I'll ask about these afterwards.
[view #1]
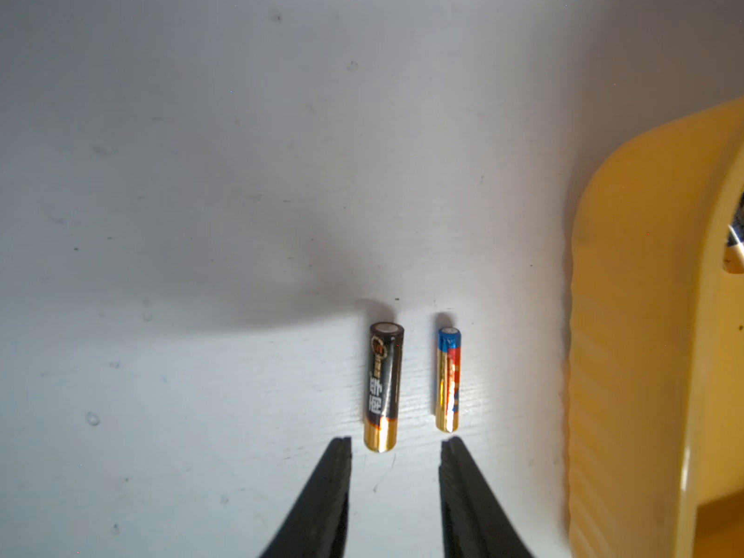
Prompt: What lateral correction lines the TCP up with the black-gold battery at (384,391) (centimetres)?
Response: Left: 0.6 centimetres

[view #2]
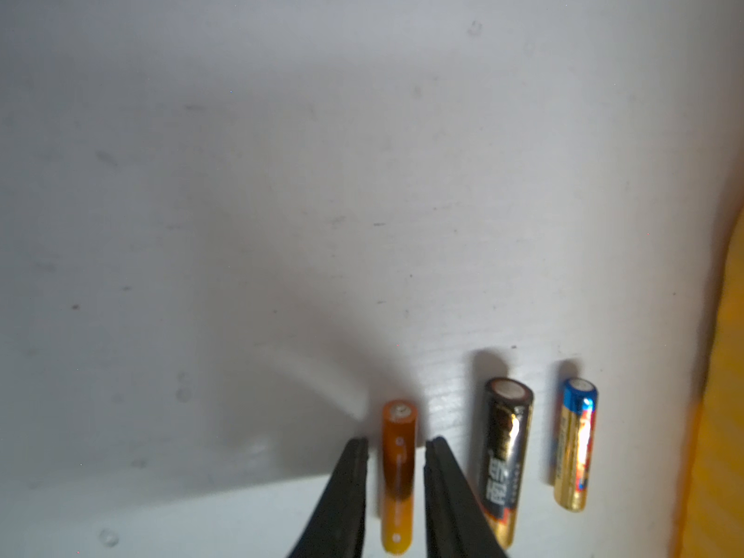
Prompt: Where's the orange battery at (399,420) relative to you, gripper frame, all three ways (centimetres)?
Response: Left: 0.0 centimetres, then up: 1.4 centimetres, then back: 0.1 centimetres

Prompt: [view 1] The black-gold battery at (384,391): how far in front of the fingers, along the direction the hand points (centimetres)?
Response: Approx. 2.8 centimetres

